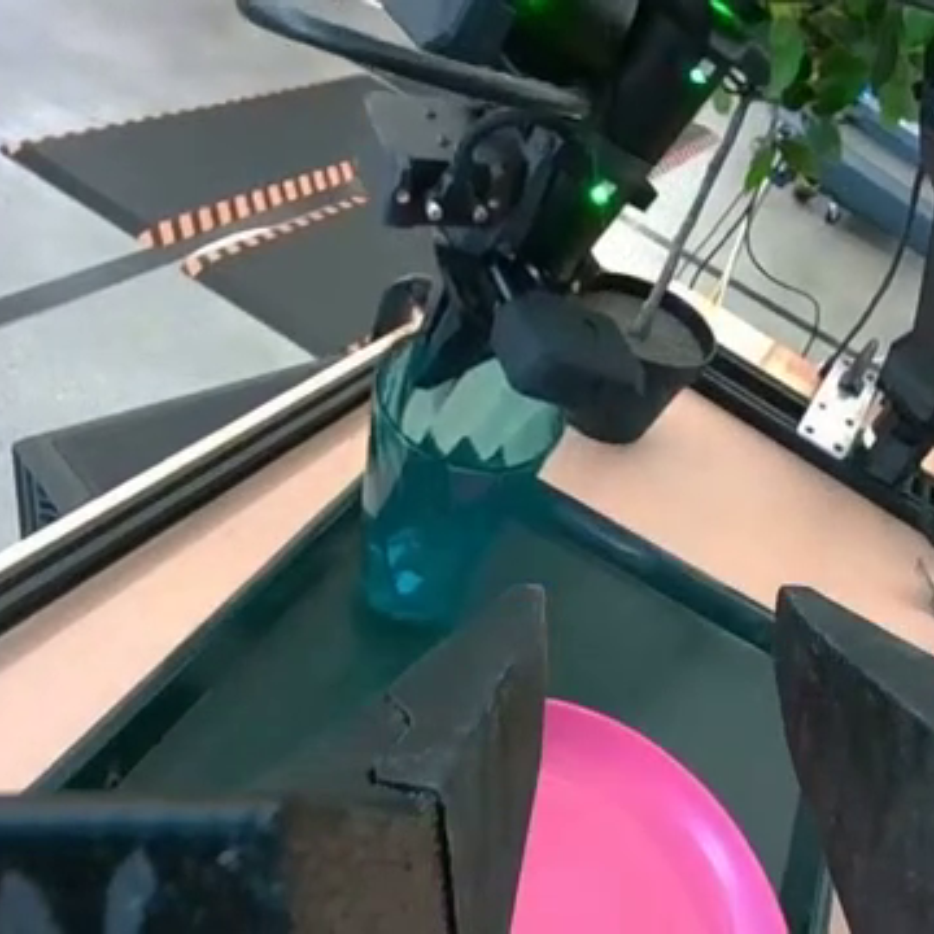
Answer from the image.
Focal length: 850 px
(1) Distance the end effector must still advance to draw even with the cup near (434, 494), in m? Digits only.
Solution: 0.305
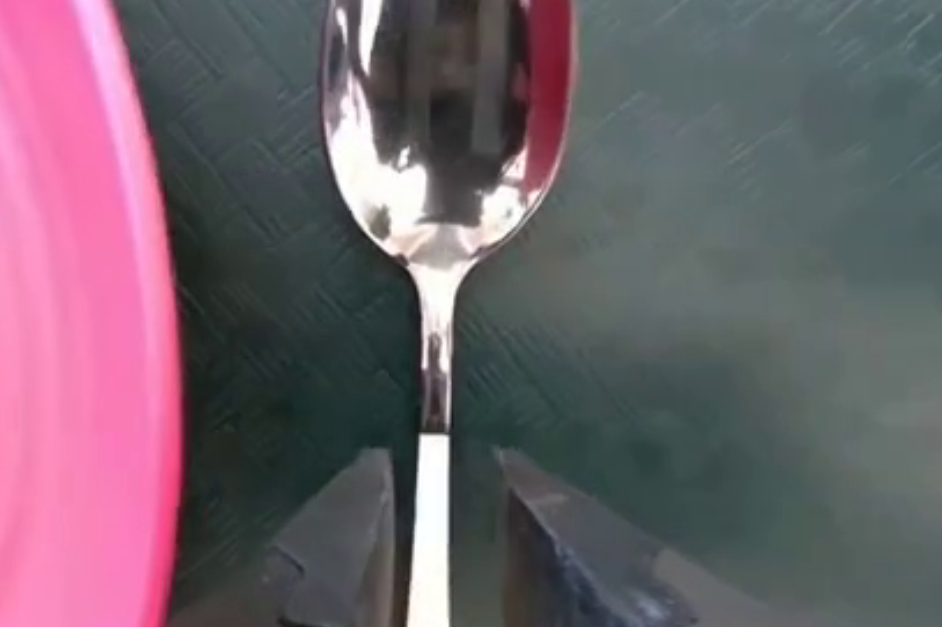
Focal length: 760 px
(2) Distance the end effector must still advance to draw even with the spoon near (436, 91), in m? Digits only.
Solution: 0.015
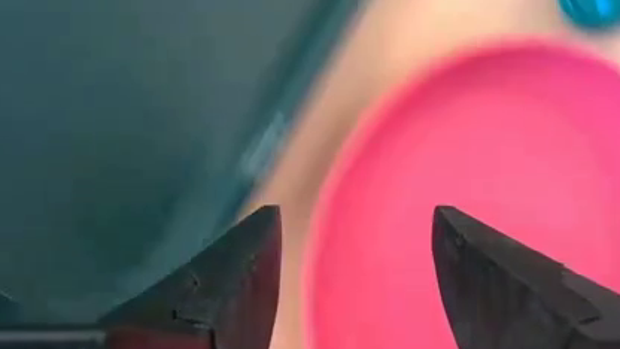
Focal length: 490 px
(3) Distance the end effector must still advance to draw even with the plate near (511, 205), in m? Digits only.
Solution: 0.174
